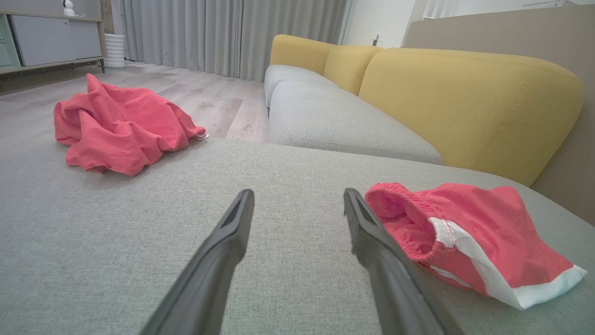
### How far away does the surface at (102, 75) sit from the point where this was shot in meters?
about 2.21 metres

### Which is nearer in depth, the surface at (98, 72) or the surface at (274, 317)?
the surface at (274, 317)

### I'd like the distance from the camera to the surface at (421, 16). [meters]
about 1.60 metres

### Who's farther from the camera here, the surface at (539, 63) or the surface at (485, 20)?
the surface at (485, 20)

